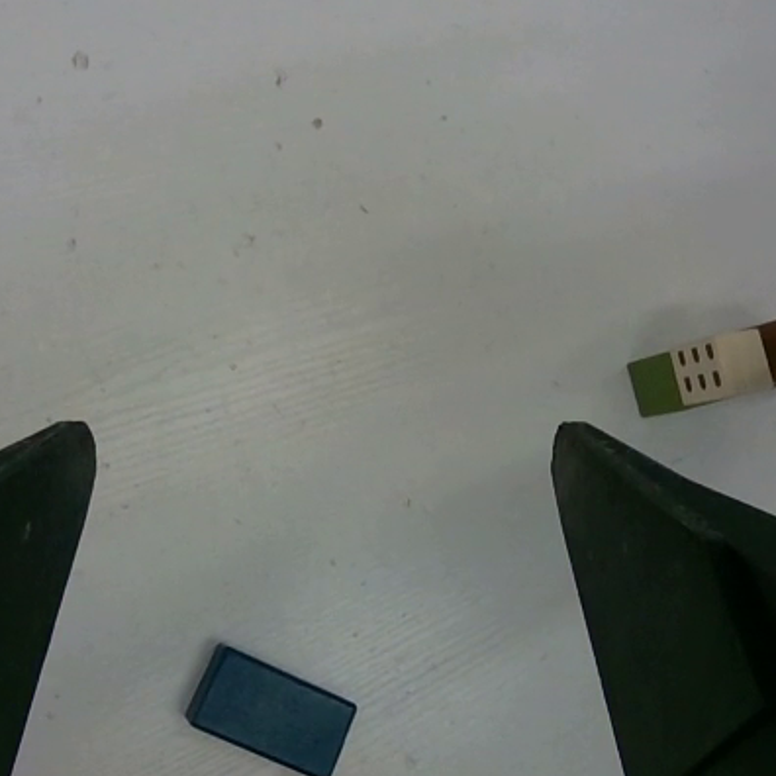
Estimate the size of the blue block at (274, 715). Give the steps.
Real size ≈ 6.1 cm
Opposite edges: (201, 682), (342, 746)
Size in pixels = √((342 − 201)² + (746 − 682)²) = 155 px
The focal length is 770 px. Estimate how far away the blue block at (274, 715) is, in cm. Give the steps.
Distance from the camera = focal length × real size / size in pixels = 770 × 6.1 / 155 = 30.3 cm
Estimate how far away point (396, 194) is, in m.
0.376
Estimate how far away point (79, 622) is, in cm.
28.3
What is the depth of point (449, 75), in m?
0.405
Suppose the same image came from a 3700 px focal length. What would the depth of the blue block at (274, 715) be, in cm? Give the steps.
Distance from the camera = focal length × real size / size in pixels = 3700 × 6.1 / 155 = 145.6 cm
